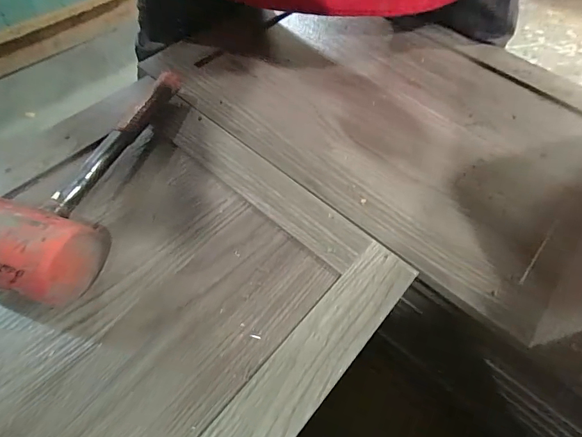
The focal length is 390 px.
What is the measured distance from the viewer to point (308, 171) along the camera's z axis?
0.416 m

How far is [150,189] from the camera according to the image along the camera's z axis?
393mm

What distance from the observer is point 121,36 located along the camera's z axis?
44.46 inches

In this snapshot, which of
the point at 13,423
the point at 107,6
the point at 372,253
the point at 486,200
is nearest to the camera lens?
the point at 13,423

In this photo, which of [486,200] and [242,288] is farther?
[486,200]

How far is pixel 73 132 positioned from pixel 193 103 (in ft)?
0.433

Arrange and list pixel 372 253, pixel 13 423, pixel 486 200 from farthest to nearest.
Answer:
pixel 486 200 > pixel 372 253 > pixel 13 423

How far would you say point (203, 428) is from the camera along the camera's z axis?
0.280 metres

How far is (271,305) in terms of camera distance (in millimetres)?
337

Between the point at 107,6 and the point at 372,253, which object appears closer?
the point at 372,253

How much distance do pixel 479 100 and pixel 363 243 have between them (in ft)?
0.909

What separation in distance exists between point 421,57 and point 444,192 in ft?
0.765

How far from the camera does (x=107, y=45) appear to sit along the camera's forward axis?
3.551 ft

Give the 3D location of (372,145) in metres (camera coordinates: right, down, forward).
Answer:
(0.094, -0.084, 0.449)

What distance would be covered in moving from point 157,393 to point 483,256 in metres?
0.310

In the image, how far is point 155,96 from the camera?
425 mm

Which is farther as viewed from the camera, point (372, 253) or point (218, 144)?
point (218, 144)

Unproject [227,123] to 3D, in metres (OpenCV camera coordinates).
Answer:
(-0.072, -0.108, 0.444)

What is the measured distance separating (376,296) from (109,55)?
105.5 centimetres

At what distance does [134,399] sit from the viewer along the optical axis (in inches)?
11.39

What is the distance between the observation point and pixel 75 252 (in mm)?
303

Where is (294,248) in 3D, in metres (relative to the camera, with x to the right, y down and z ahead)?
(0.004, 0.029, 0.366)

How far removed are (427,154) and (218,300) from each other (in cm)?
28.3
